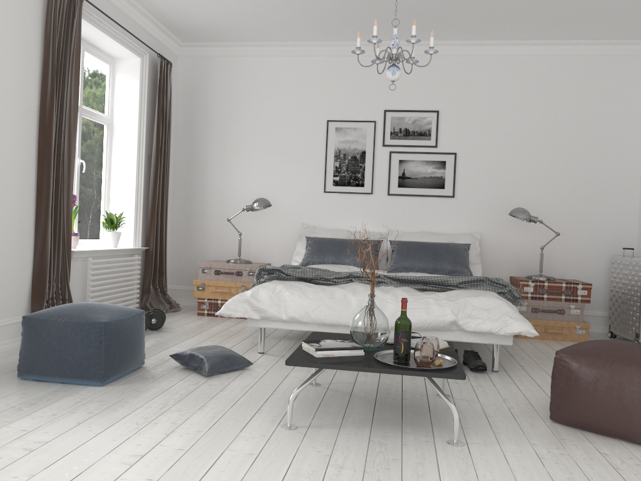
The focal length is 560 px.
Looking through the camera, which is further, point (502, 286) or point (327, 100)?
point (327, 100)

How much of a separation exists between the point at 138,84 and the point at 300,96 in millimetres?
1742

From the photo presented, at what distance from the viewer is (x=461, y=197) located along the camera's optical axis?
19.8ft

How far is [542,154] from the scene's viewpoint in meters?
5.89

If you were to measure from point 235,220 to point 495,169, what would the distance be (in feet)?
9.66

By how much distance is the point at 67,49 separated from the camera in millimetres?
4253

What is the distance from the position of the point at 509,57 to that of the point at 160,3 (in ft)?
11.9

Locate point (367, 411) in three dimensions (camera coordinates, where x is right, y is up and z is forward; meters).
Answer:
(0.24, -0.88, 2.87)

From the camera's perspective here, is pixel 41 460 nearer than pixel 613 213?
Yes

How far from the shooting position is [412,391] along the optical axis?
10.7ft

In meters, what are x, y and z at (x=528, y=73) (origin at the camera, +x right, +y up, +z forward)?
(2.21, 1.78, 5.91)

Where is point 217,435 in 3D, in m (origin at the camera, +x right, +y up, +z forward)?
(-0.45, -0.86, 2.44)

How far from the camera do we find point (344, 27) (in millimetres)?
5704

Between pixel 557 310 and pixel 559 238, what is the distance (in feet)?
3.30

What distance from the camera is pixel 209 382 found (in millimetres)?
3262

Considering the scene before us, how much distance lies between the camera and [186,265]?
6484 mm

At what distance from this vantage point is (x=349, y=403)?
2987 mm

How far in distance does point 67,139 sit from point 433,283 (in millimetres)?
3050

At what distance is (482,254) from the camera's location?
599 cm

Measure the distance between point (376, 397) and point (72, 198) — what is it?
317 centimetres

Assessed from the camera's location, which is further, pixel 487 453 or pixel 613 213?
pixel 613 213

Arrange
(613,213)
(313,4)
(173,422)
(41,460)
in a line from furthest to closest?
(613,213)
(313,4)
(173,422)
(41,460)

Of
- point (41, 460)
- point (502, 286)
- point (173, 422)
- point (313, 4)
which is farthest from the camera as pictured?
point (313, 4)
